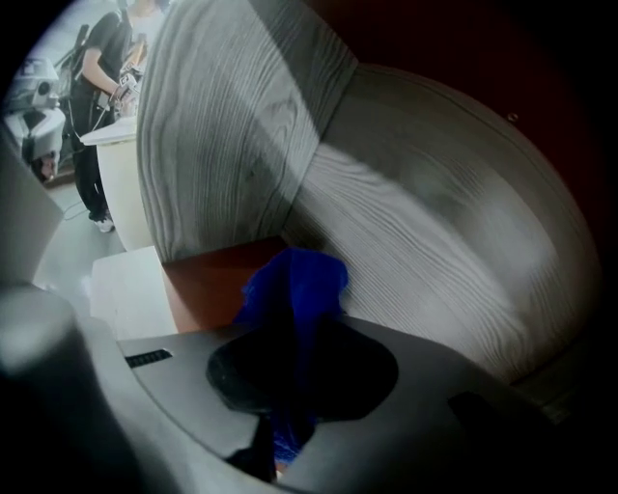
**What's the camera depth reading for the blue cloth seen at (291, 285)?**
10.0 cm

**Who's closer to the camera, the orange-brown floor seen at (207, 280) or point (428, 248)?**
point (428, 248)

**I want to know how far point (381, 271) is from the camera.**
11.1 cm

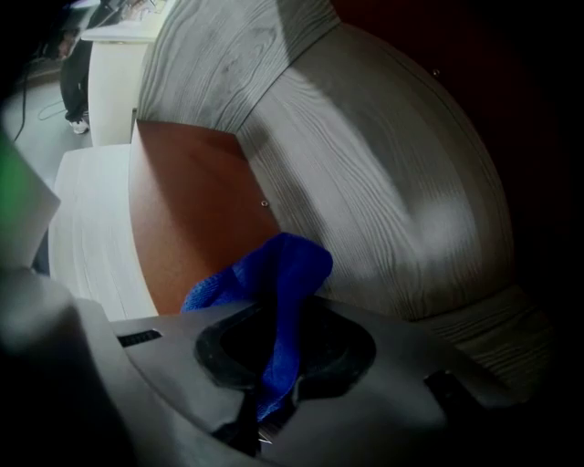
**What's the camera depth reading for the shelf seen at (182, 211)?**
9.2 cm

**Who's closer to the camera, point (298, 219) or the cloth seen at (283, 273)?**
the cloth seen at (283, 273)

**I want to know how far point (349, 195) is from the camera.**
11.1 cm

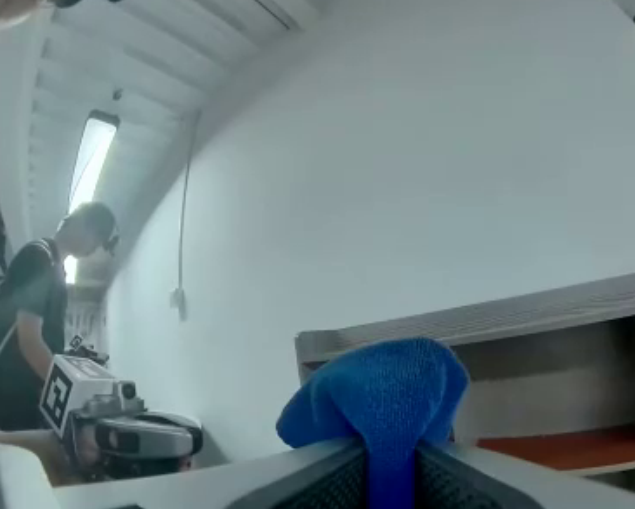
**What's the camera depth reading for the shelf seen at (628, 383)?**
19.9 cm

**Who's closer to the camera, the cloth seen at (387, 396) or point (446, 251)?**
the cloth seen at (387, 396)

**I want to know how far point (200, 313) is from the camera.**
122.2 cm

